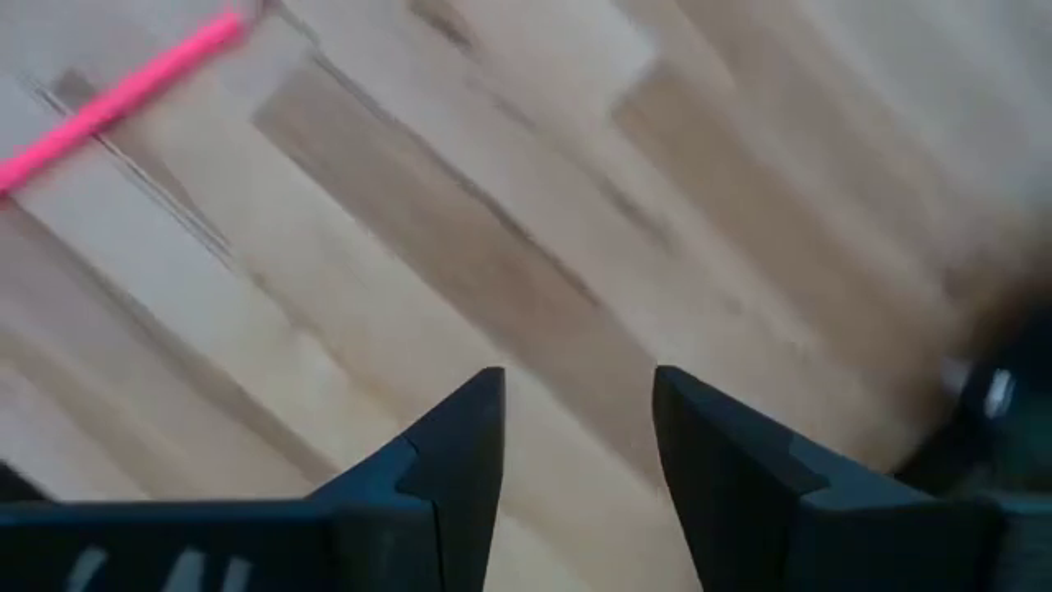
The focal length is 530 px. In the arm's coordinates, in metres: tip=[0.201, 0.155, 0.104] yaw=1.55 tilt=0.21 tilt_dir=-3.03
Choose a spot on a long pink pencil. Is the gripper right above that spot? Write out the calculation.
Long pink pencil: at (143, 83)
Spot straight below the gripper: (569, 298)
Offset right in the image ~ -0.168 m
Offset up in the image ~ 0.085 m
Image right, in the arm's axes = (cos(yaw), sin(yaw)) = (cos(1.55), sin(1.55)) = (0.021, 1.000)
Image up, in the arm's axes = (-sin(yaw), cos(yaw)) = (-1.000, 0.021)
Move = offset right * image right + offset up * image up = -0.168 * (0.021, 1.000) + 0.085 * (-1.000, 0.021) = (-0.089, -0.166) m
New position = tip + move = (0.201, 0.155) + (-0.089, -0.166) = (0.112, -0.011) m
Length of the move = sqrt((-0.089)**2 + (-0.166)**2) = 0.188 m
Lined up (within 0.02 m)? 0.188 >= 0.02, so no
